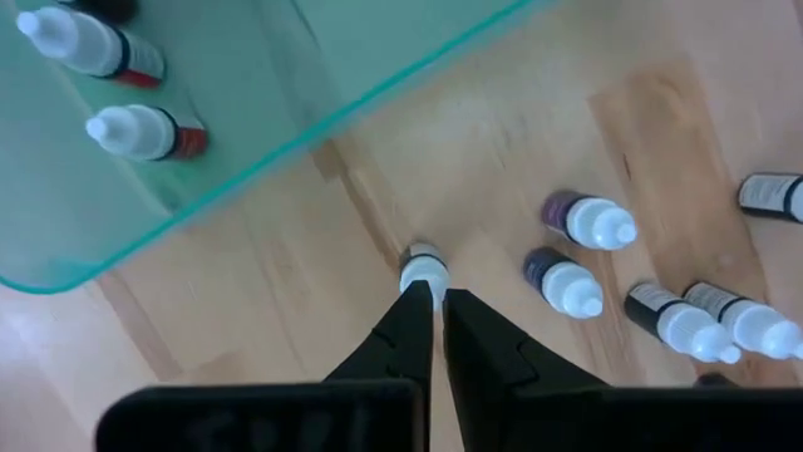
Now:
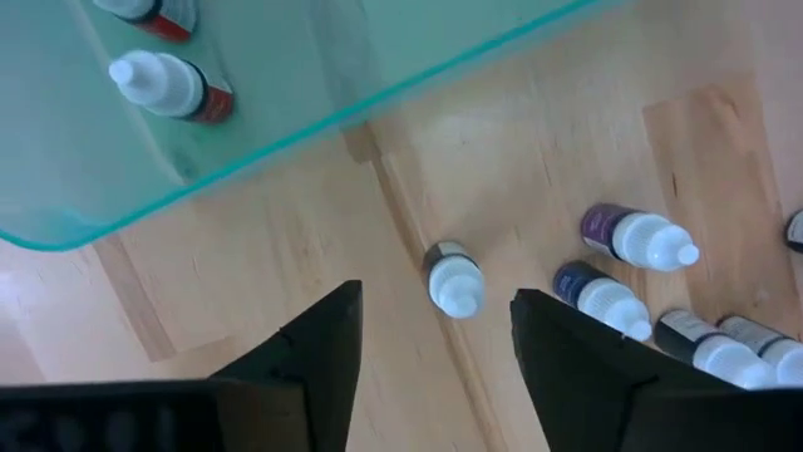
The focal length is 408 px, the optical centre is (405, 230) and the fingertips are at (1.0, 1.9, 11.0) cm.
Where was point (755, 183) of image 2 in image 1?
[703, 155]
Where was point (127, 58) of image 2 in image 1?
[100, 115]
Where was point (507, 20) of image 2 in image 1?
[451, 28]
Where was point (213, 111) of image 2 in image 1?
[188, 147]
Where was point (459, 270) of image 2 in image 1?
[425, 269]
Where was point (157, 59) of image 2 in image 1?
[128, 112]
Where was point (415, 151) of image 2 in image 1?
[380, 162]
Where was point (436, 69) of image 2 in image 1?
[389, 83]
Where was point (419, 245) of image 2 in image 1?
[393, 250]
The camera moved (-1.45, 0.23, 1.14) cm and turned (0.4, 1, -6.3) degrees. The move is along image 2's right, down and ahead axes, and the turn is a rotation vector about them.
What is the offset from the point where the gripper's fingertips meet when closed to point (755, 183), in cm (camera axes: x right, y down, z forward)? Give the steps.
Match in image 1: (703, 155)
Lens distortion: small
Without the rotation = (703, 155) rotated by (-0.4, -1, 6.3) degrees = (698, 191)
Disparity in x = 698 − 755 = -57 px
Pixels from centre = 698 − 405 = 293 px
Depth = (focal length × move right − pixels from centre × move ahead) ÷ disparity = (408 × (-1.45) − 293 × 1.14) ÷ (-57) = (-591.6 − 334.02) ÷ (-57) = -925.62 ÷ (-57) = 16.2 cm
Right of the camera ≈ 14.2 cm
Down from the camera ≈ -1.9 cm
Offset = (right, down, depth) − fingertips = (14.2, -1.9, 16.2) − (1.0, 1.9, 11.0) = (13.2, -3.8, 5.2) cm
Between the fingers? no
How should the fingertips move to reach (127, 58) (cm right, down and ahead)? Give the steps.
Match in image 1: (100, 115)
Lens distortion: small
Without the rotation = (100, 115) rotated by (-0.4, -1, 6.3) degrees = (104, 83)
Disparity in y = 83 − 58 = 25 px
Pixels from centre = 83 − 230 = -147 px
Depth = (focal length × move down − pixels from centre × move ahead) ÷ disparity = (408 × 0.23 − (-147) × 1.14) ÷ 25 = (93.84 − (-167.58)) ÷ 25 = 261.42 ÷ 25 = 10.5 cm
Right of the camera ≈ -7.3 cm
Down from the camera ≈ -4.5 cm
Offset = (right, down, depth) − fingertips = (-7.3, -4.5, 10.5) − (1.0, 1.9, 11.0) = (-8.3, -6.4, -0.5) cm
Between the fingers? no
